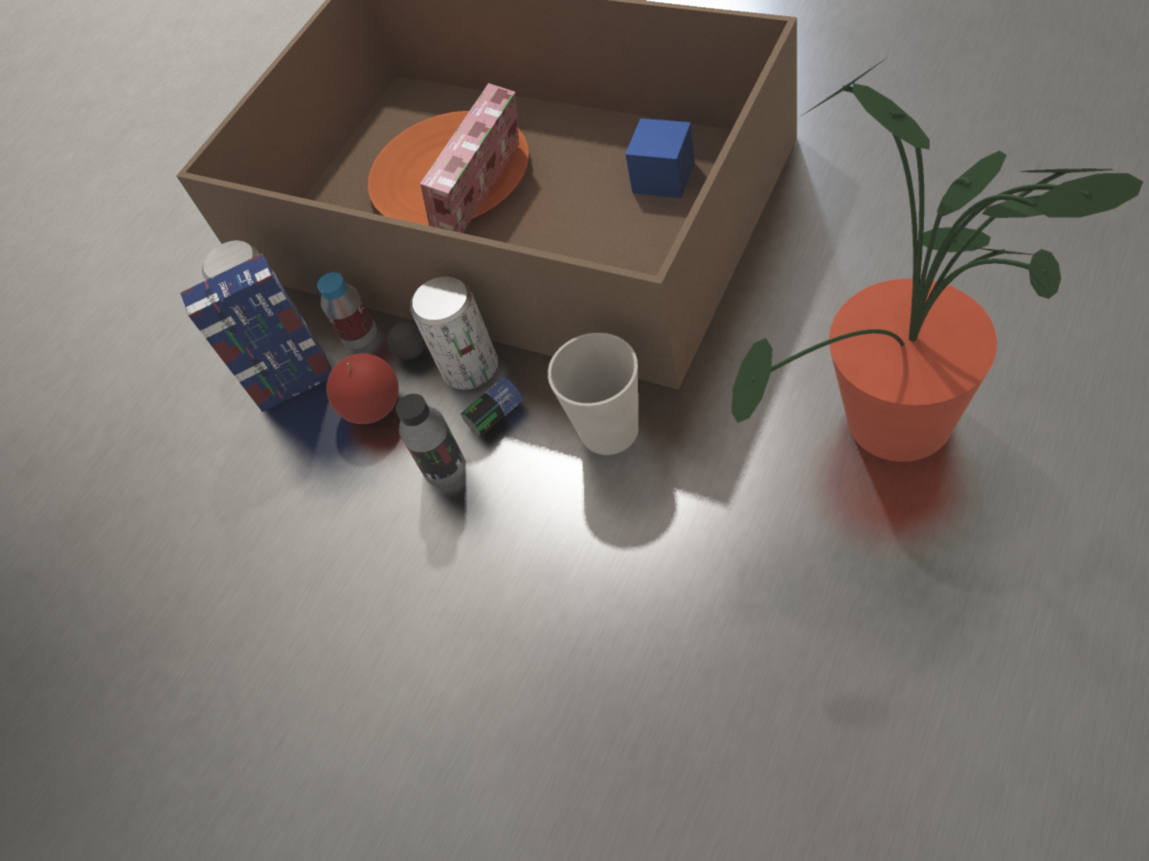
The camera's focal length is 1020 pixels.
How far does the camera sit from the cube at (661,158)?
(1) 1191 mm
(2) 315 mm
(3) 613 mm
-> 1
So is the can at (454,332) further from the camera than 500 mm, would you say?
(1) No
(2) Yes
-> 2
Could you figure out which of the battery at (491,407) and the point at (199,342) is farther away?
(1) the point at (199,342)
(2) the battery at (491,407)
-> 1
